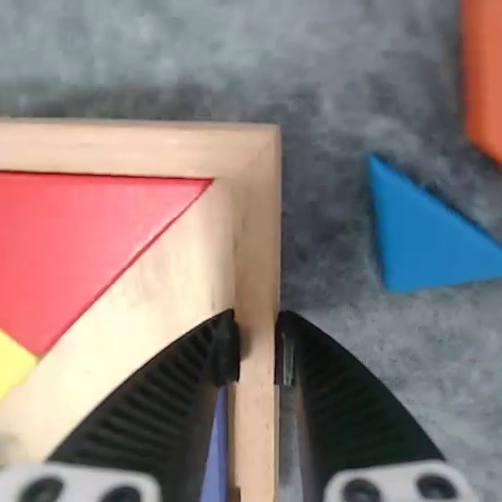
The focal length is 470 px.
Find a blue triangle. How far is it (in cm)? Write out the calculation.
Position in the image: (430, 235)
Endpoints: (397, 291), (454, 208)
Size in pixels = √((454 − 397)² + (291 − 208)²) = 101 px
Actual size ≈ 2.4 cm
Distance from the camera = focal length × actual size ÷ size in pixels = 470 × 2.4 ÷ 101 = 11.2 cm
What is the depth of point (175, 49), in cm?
10.4
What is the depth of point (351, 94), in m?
0.106
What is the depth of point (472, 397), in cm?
13.5
